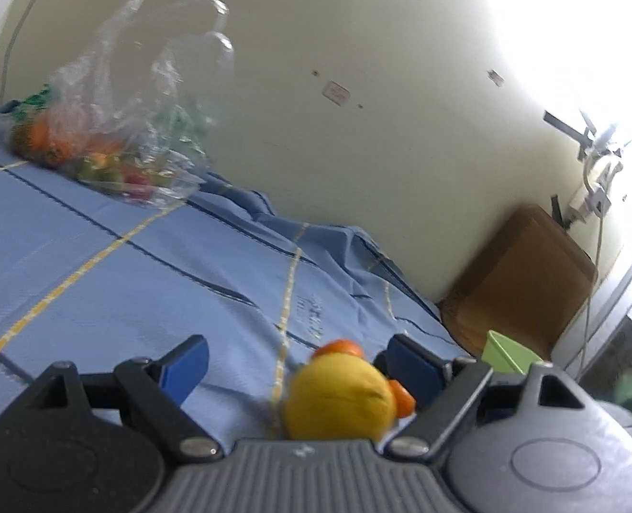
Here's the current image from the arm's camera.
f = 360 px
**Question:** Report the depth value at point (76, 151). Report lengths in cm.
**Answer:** Around 29.4 centimetres

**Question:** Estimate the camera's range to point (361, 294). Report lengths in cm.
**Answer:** Around 46.4 centimetres

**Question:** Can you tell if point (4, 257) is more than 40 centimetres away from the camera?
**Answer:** No

